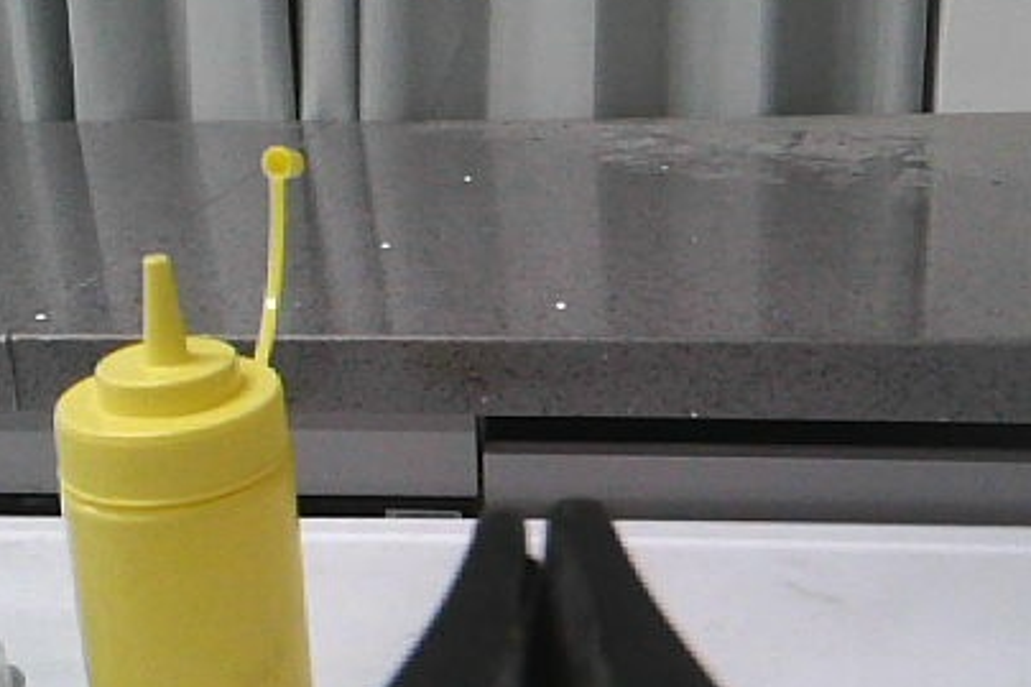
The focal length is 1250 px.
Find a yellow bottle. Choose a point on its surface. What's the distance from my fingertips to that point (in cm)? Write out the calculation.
Where the fingertips would meet: pixel (571, 604), depth ≈ 11.7 cm
Yellow bottle: pixel (174, 435), depth ≈ 32.6 cm
Forward = object depth - fingertip depth = 32.6 - 11.7 = 20.9 cm
Right of the fingertips ≈ -9.7 cm
Down from the fingertips ≈ 1.4 cm
Total distance = √(forward² + right² + down²) = √(20.9² + (-9.7)² + 1.4²) = 23.1 cm
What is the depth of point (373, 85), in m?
1.184
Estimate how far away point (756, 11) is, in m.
1.144
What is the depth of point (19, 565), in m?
0.589
